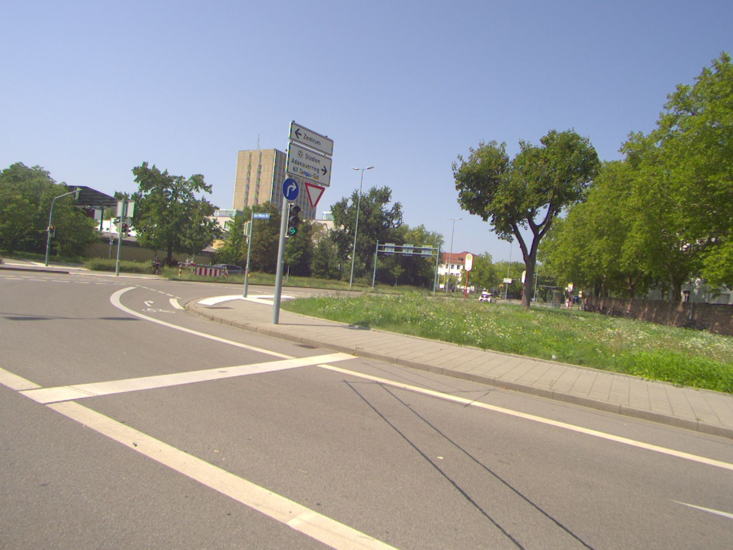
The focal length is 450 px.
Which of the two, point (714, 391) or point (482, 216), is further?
point (482, 216)

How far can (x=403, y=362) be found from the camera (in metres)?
9.17

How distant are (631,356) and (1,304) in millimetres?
14778

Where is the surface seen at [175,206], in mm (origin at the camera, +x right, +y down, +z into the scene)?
(-21559, -7485, 50943)

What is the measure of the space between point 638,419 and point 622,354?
3.33m

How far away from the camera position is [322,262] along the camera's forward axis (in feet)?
259

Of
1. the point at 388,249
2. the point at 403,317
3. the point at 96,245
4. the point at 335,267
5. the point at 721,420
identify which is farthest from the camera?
the point at 335,267

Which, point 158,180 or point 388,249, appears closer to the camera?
point 158,180

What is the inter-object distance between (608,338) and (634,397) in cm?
603

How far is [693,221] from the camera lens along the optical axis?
30627mm

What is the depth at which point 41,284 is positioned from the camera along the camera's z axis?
15.7 metres

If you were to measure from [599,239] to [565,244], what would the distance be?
9.18 metres

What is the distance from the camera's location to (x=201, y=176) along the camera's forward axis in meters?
54.9

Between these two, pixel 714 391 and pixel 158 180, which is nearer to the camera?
pixel 714 391

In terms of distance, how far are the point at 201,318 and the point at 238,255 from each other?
63.3m

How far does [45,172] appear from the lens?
142ft

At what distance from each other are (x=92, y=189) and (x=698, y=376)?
261 ft

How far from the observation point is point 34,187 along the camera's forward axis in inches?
1535

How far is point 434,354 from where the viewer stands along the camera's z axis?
10.1 m

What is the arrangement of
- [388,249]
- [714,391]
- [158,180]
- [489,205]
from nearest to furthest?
[714,391] → [489,205] → [158,180] → [388,249]

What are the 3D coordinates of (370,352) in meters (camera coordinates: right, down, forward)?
(0.10, 1.59, 9.55)

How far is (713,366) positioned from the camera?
937 centimetres

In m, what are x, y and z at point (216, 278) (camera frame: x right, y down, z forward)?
(-10.69, 0.27, 32.09)
